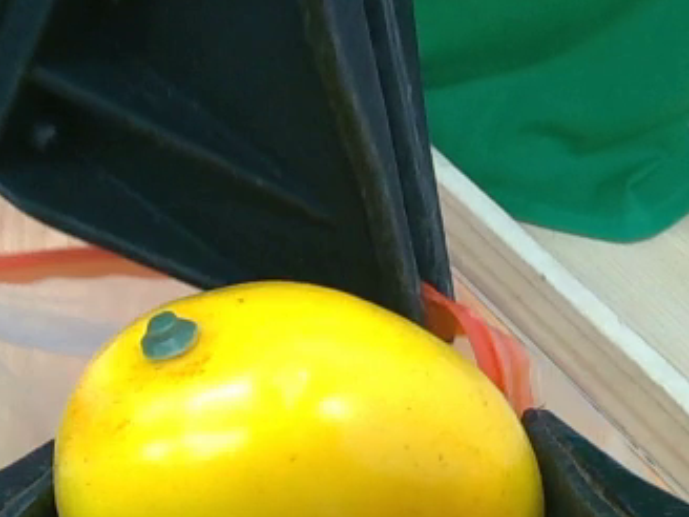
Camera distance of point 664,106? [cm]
about 49.9 centimetres
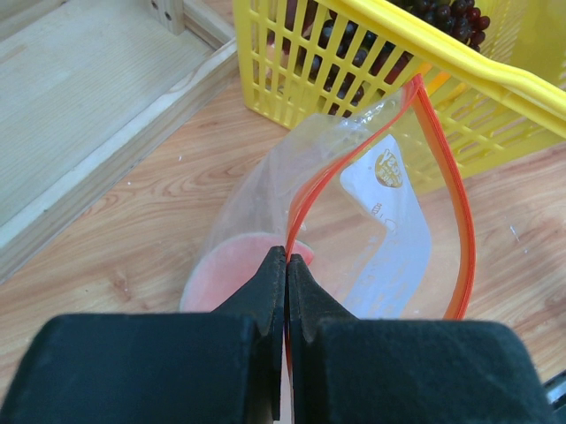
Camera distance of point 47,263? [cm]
about 35.1 centimetres
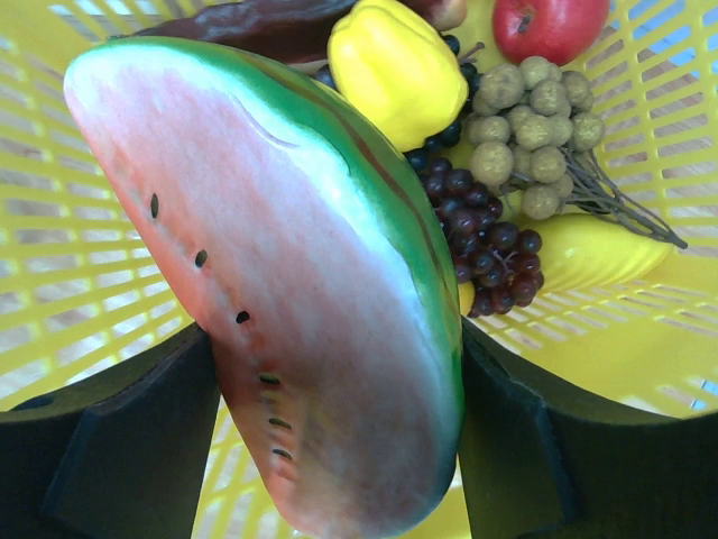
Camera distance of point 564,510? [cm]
about 6.6 centimetres
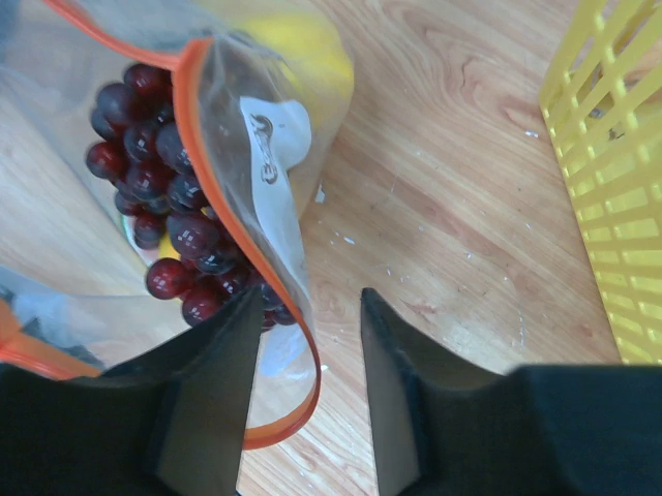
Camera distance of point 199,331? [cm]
about 10.0 centimetres
